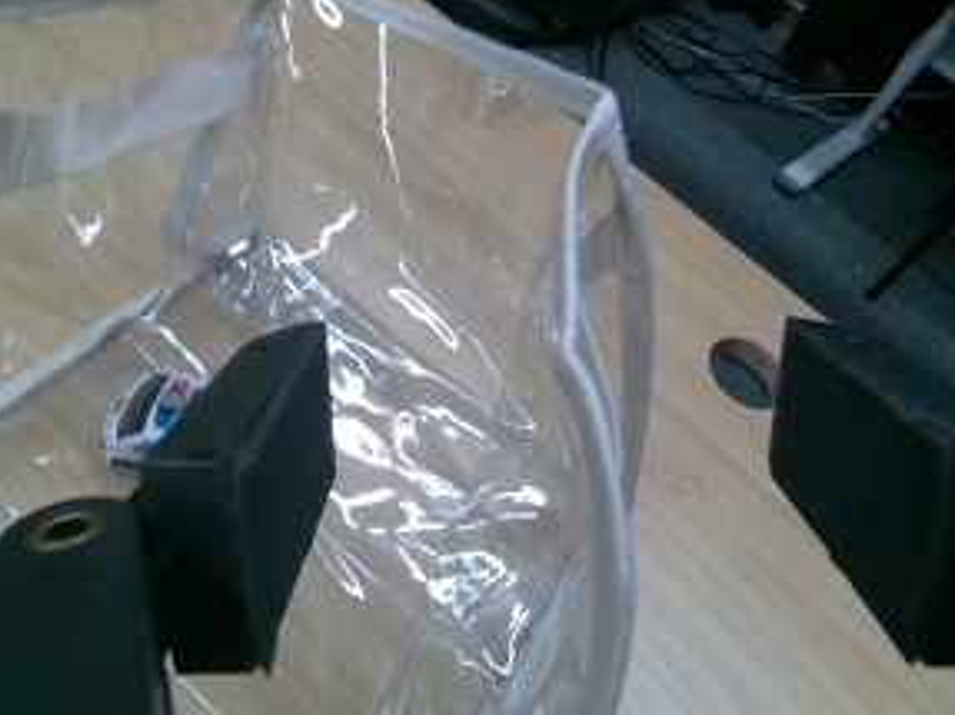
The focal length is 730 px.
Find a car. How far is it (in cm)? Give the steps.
Position in the image: (158, 397)
Opposite edges: (106, 455), (178, 372)
Size in pixels = √((178 - 106)² + (455 - 372)²) = 110 px
True size ≈ 4.3 cm
Depth = focal length × true size / size in pixels = 730 × 4.3 / 110 = 28.5 cm
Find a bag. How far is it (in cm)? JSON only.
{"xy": [367, 194], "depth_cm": 42.1}
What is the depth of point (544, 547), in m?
0.325
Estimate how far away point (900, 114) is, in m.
1.748
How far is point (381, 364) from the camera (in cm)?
35.8
